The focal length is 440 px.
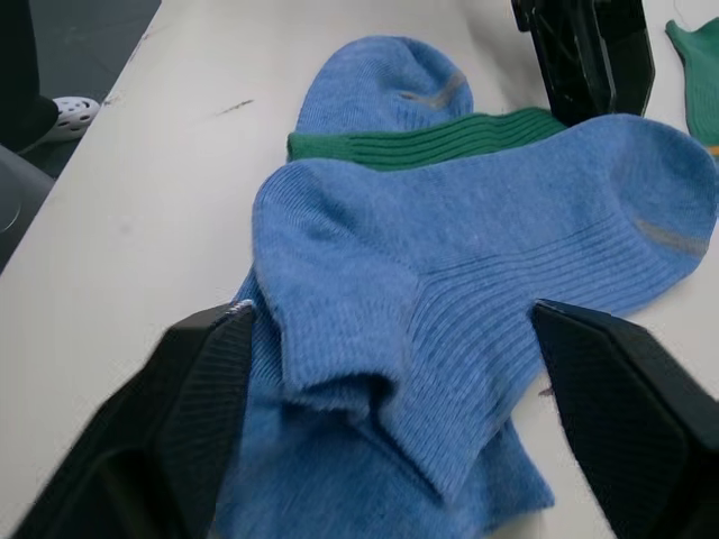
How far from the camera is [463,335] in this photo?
0.12 meters

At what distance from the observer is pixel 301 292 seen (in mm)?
101

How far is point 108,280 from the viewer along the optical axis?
0.439ft

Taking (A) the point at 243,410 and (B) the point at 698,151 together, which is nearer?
(A) the point at 243,410

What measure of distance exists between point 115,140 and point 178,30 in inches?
2.93

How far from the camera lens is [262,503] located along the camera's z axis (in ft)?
0.30

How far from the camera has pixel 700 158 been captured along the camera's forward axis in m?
0.17

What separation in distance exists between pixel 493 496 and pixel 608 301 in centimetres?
7.6

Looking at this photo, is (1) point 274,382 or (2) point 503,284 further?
(2) point 503,284

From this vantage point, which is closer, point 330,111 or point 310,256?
point 310,256

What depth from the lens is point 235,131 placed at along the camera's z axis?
0.17m

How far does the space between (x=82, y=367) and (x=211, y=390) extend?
6.9cm

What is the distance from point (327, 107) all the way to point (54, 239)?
0.11 metres

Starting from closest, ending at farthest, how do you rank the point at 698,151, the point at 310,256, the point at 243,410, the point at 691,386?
the point at 691,386 < the point at 243,410 < the point at 310,256 < the point at 698,151

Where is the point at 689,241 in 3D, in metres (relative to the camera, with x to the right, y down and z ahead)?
(0.130, -0.010, 0.171)

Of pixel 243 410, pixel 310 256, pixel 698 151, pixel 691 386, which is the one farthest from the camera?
pixel 698 151

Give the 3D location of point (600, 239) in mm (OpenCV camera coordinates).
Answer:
(87, -10, 158)

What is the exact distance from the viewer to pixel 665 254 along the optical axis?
167 millimetres

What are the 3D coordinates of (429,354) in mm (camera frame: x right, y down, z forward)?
(19, 23, 116)

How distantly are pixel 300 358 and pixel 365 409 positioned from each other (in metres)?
0.02

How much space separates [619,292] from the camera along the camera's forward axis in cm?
15.0

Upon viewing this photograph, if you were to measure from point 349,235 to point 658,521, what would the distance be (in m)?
0.10

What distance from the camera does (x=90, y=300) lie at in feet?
0.42
